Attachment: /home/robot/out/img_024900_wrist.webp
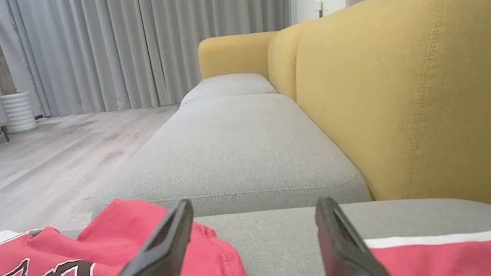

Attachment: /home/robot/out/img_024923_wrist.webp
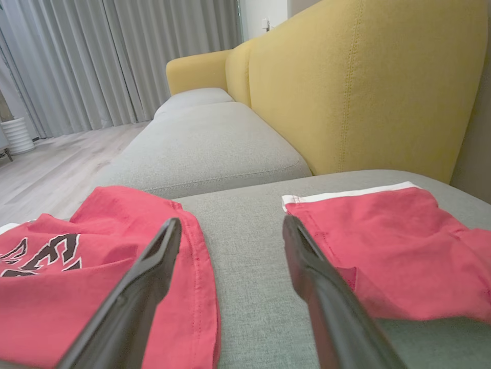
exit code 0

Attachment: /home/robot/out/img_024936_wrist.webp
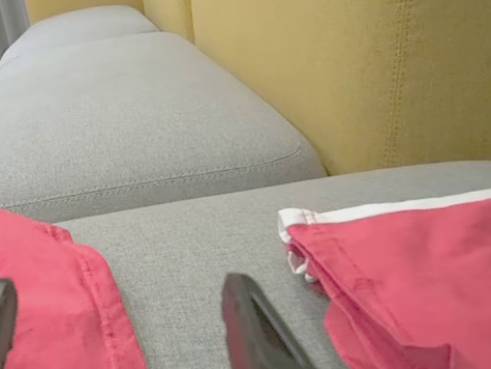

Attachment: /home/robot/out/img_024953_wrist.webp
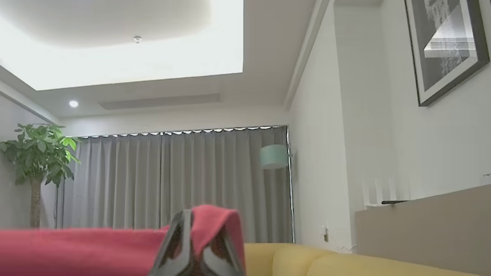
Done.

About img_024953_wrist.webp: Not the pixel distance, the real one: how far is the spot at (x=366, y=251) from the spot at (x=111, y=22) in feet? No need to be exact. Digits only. 8
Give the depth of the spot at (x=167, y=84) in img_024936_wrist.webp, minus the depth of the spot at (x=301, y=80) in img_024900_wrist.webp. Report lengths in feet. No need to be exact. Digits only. -2
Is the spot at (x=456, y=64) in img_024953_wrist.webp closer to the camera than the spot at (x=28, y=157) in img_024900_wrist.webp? Yes.
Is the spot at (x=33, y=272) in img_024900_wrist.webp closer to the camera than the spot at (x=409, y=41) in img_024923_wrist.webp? Yes.
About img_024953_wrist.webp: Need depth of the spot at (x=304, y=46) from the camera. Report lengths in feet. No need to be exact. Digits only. 9
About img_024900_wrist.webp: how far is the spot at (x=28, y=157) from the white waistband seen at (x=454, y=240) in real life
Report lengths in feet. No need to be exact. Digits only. 8
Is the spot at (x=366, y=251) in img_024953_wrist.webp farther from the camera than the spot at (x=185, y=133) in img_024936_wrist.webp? Yes.
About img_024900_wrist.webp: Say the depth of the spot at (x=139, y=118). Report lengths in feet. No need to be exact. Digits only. 10
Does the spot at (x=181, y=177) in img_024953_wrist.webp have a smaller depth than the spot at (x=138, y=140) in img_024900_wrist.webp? No.
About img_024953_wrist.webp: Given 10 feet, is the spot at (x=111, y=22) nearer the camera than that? Yes.
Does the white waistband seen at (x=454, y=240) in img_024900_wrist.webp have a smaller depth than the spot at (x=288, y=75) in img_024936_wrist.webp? Yes.
